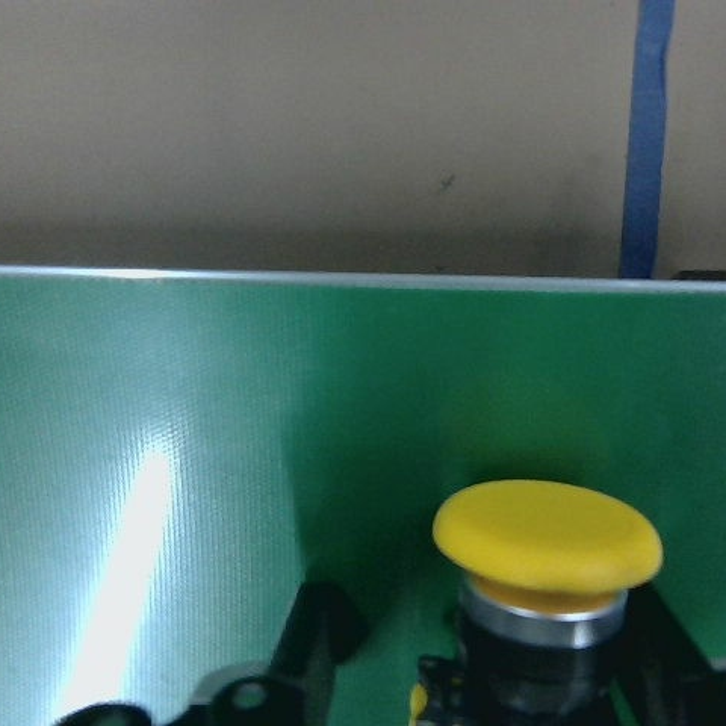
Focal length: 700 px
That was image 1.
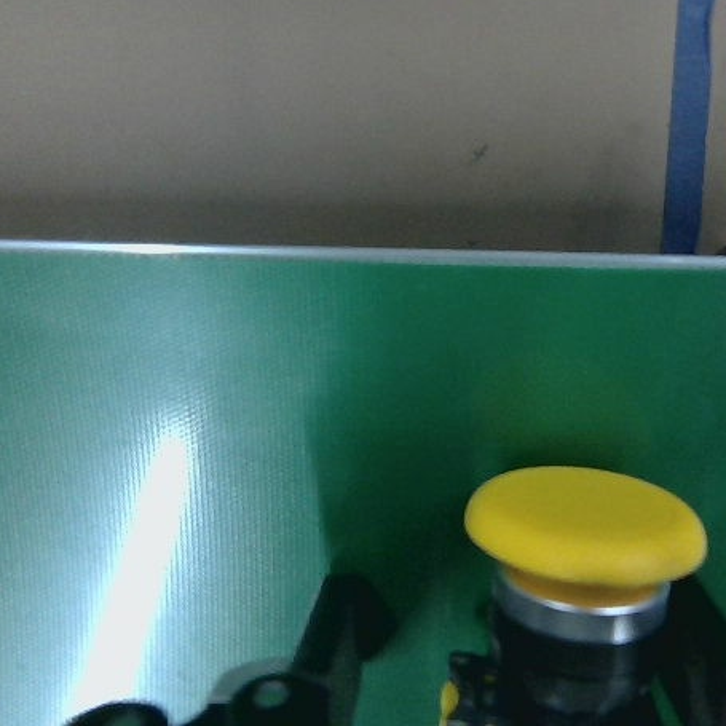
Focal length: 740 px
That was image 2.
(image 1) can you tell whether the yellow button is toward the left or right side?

right

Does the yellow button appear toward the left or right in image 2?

right

